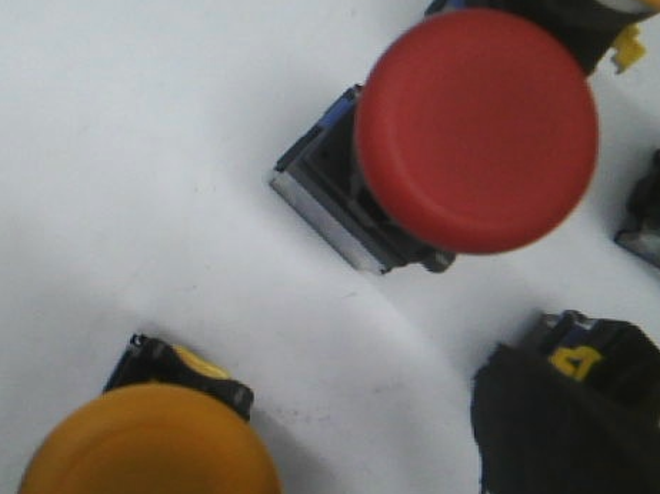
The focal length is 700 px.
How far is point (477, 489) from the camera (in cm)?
18.0
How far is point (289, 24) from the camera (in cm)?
18.3
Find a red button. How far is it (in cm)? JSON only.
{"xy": [476, 132], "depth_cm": 10.8}
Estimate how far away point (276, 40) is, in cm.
18.2
